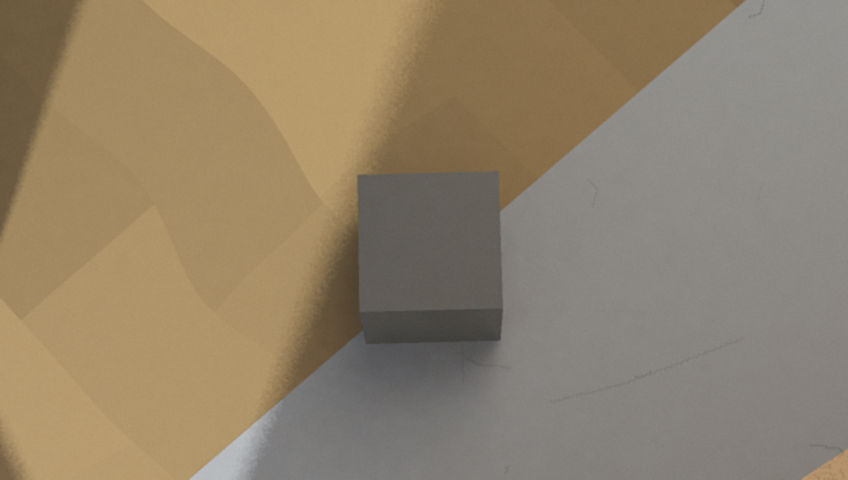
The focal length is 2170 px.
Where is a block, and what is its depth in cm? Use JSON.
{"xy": [430, 257], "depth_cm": 61.2}
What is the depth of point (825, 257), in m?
0.65
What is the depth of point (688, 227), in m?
0.66
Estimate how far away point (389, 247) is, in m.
0.61
